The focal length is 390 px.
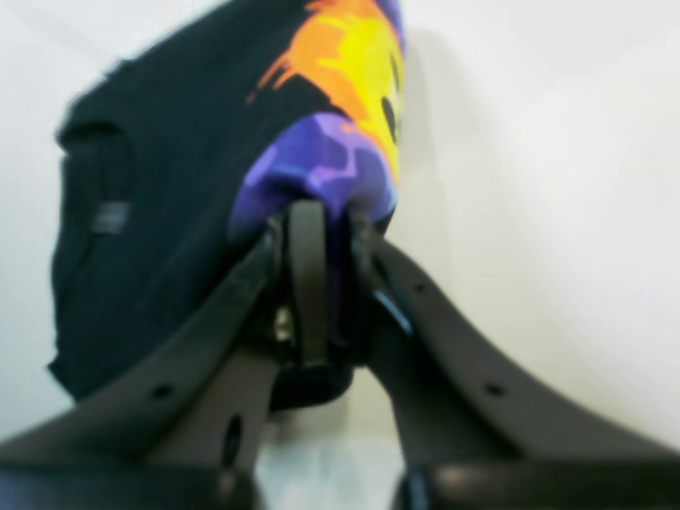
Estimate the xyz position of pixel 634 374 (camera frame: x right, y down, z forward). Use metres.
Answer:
(0.123, 0.050, 0.164)

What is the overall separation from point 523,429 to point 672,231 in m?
0.171

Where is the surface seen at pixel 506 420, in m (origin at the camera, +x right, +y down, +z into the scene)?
(0.022, 0.022, 0.051)

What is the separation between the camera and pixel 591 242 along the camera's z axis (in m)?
0.176

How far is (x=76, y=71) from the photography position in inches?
12.28

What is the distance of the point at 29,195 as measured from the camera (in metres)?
0.305

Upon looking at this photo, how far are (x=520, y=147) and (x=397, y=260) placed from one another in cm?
13.9

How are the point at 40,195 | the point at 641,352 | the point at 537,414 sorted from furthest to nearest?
the point at 40,195, the point at 641,352, the point at 537,414

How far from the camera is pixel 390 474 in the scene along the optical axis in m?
0.185

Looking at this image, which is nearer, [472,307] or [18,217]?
[472,307]

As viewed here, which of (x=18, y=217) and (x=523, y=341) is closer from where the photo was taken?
(x=523, y=341)

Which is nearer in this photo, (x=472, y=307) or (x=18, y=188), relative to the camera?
(x=472, y=307)

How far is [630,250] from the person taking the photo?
0.563 feet

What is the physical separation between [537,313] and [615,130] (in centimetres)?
9.3

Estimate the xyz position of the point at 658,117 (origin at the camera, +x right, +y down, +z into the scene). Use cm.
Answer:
(14.5, -6.3, 17.8)

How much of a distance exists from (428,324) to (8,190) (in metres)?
0.385

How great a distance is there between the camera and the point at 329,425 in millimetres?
198

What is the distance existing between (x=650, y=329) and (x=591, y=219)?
0.052 m

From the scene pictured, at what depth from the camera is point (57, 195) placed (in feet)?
0.963

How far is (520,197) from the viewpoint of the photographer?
7.45 inches

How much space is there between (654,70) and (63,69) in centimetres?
40.8

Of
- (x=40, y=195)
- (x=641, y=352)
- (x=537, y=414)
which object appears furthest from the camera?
(x=40, y=195)

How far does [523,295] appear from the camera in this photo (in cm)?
18.1
